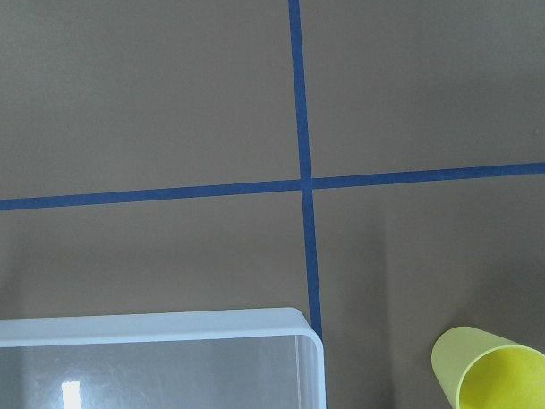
What's the camera depth reading for point (122, 159), in centimetres? A rough figure will do. Number only.
38

Say whether point (436, 174) is located less than 87 cm from the camera that shot this. Return a boolean.
true

Measure how far point (521, 166) and point (496, 201) are from each other. [centimetres] A rough figure will do. Number only.
4

I want to know how far point (436, 174) is from point (369, 387). [centimetres] A rough figure will do. Number only.
20

Between point (478, 374) and point (51, 156), how far is it, in centimetres? A rough figure will do. Number only.
43

